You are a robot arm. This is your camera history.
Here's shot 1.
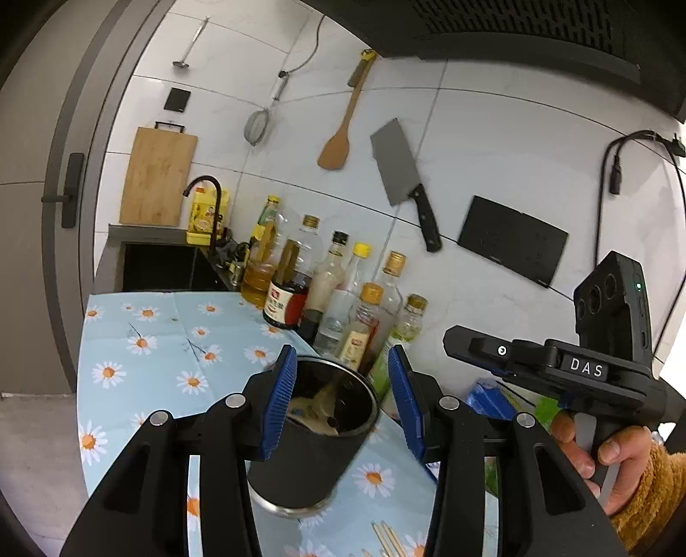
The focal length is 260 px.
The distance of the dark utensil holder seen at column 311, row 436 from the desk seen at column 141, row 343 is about 38.9cm.
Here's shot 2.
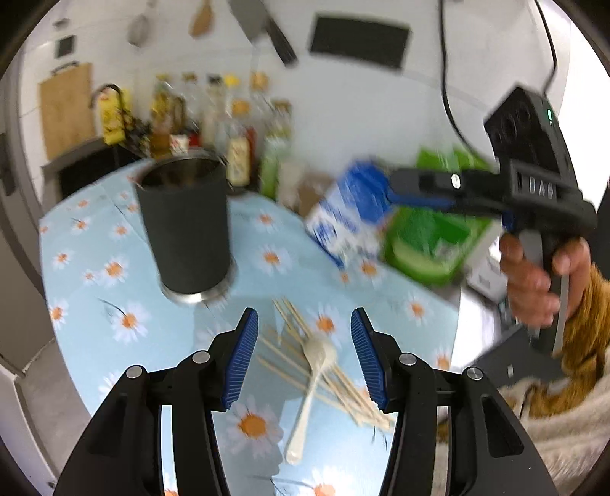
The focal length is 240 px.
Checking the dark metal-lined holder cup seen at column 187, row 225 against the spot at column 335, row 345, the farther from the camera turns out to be the spot at column 335, row 345.
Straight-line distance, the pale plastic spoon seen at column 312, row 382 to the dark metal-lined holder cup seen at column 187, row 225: 20.9cm.
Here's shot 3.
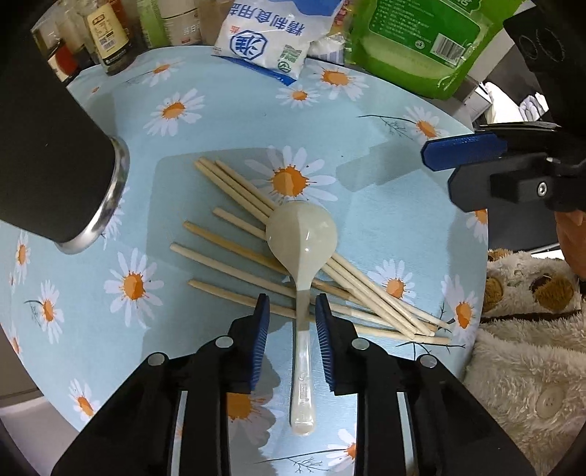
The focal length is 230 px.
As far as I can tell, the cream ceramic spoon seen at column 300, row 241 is 12.5cm from the camera.
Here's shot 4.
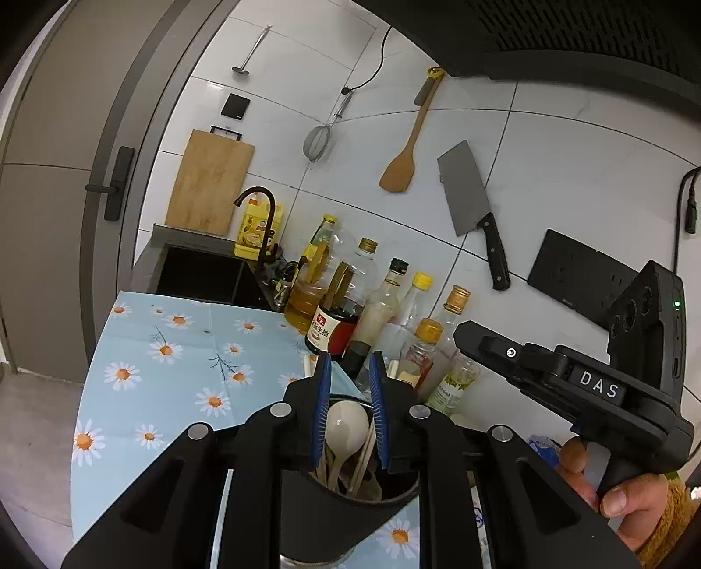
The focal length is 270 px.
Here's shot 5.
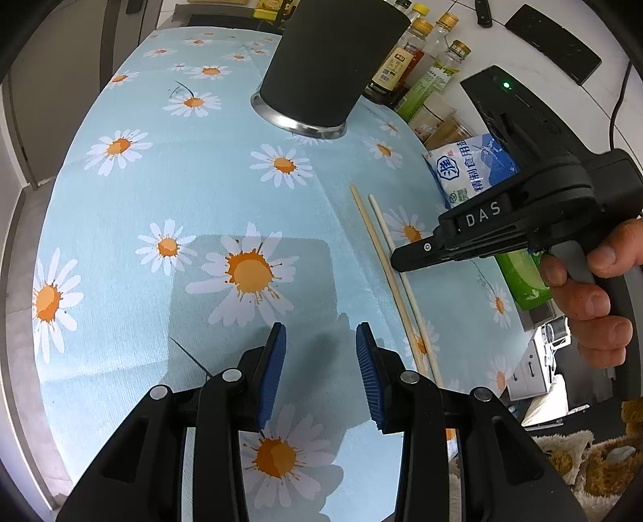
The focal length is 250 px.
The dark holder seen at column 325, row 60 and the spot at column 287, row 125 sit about 7.9cm from each other.
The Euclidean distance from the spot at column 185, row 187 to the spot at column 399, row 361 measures 16.5cm.
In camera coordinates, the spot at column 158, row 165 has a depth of 14.2cm.
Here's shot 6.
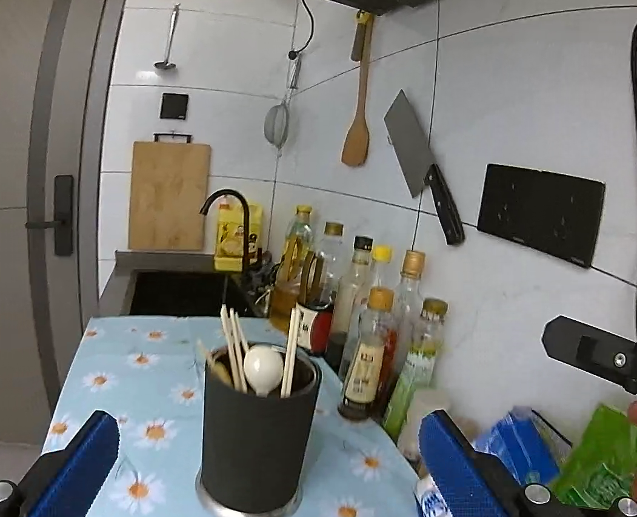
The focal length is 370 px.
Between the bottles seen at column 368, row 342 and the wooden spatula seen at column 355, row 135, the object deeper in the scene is the wooden spatula.
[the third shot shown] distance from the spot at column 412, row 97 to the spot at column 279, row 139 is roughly 16.5cm
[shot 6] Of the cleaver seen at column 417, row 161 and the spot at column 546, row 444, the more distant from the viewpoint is the cleaver seen at column 417, row 161.
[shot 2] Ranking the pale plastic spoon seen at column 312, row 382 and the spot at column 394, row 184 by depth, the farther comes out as the pale plastic spoon seen at column 312, row 382.
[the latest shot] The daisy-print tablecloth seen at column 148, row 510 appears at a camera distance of 28.7cm.
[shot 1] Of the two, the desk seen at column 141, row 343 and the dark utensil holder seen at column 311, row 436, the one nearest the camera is the dark utensil holder.
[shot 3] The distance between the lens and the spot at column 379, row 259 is 14.5cm.
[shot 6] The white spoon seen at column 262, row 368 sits 35.2cm from the camera.
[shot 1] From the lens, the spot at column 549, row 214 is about 29.6cm away.
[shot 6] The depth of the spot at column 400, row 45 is 61.6cm.
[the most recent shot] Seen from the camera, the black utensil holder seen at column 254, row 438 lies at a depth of 28.4cm.
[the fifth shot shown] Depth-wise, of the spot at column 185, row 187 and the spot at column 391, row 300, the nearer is the spot at column 185, row 187.
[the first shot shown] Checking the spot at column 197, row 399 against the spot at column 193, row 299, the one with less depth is the spot at column 197, row 399.
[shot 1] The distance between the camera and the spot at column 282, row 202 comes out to 75.6cm.
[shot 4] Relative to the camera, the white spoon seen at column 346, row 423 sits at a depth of 19.2cm.
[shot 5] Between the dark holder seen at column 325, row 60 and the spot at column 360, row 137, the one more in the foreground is the dark holder seen at column 325, row 60.
